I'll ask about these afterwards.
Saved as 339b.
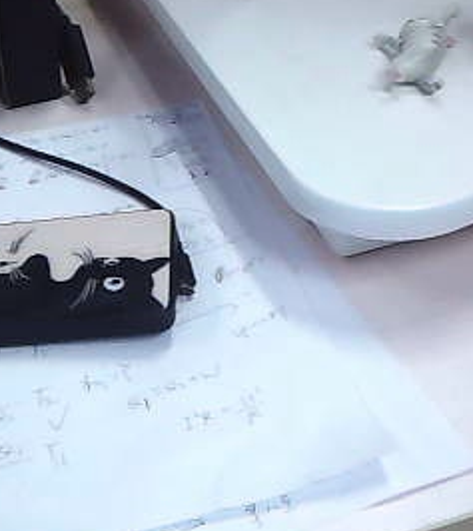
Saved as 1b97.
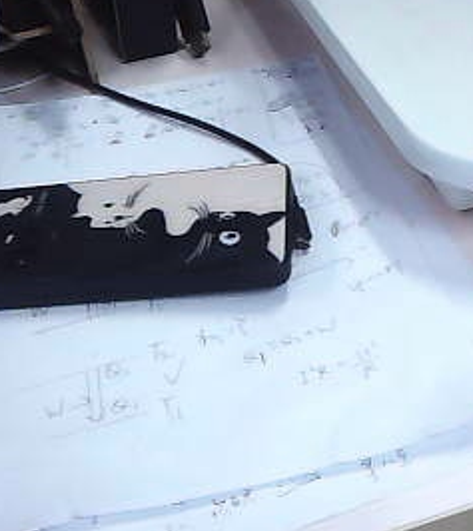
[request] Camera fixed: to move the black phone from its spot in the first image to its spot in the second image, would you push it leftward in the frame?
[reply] no
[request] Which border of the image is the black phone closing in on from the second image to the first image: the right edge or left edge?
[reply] left edge
